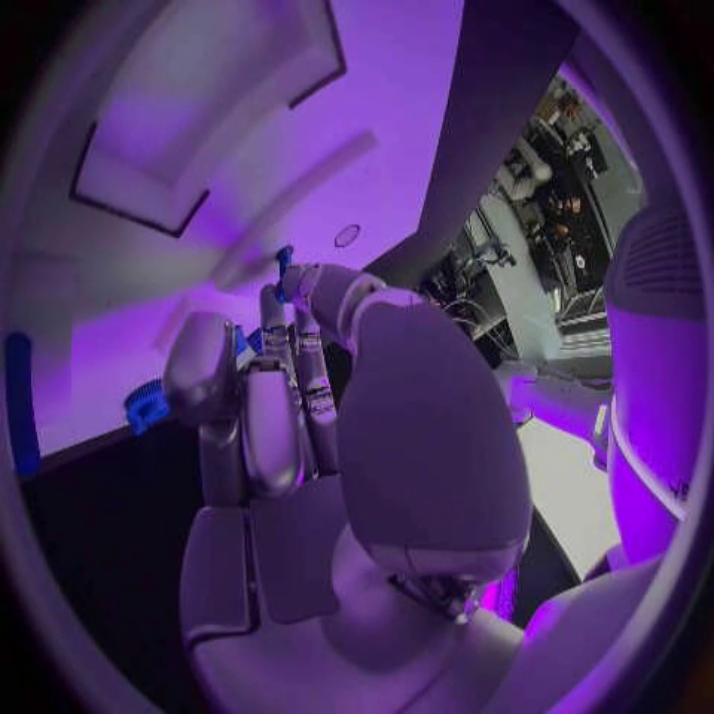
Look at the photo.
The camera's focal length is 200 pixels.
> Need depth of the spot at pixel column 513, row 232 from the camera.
roughly 189.8 centimetres
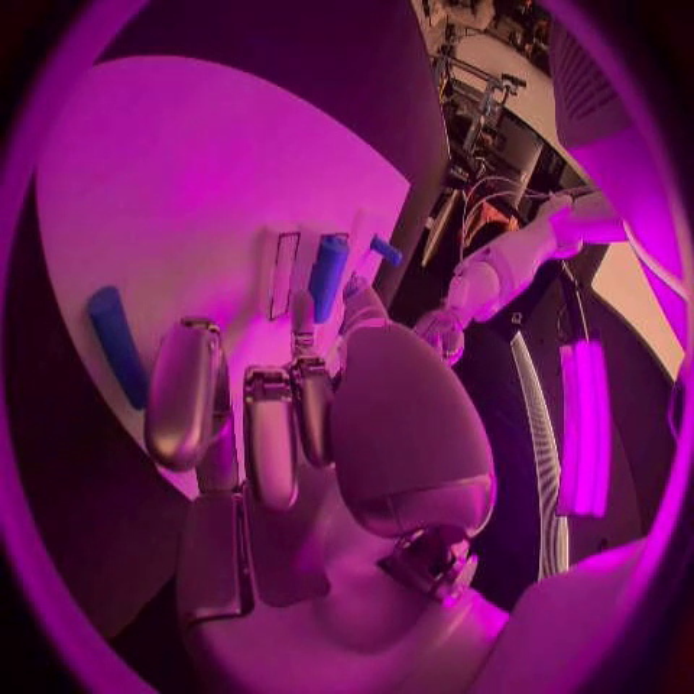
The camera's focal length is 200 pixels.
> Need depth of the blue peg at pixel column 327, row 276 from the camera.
roughly 14.7 centimetres
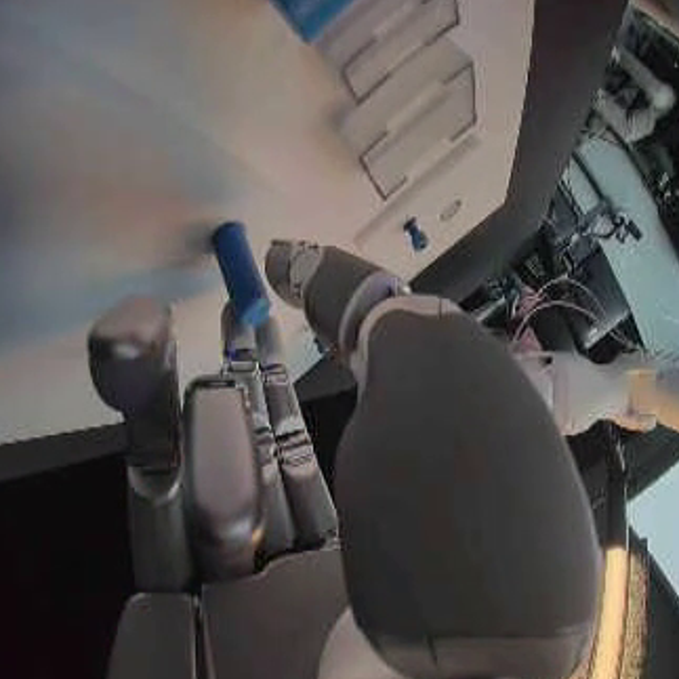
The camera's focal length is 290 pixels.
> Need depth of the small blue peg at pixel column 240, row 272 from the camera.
roughly 11.6 centimetres
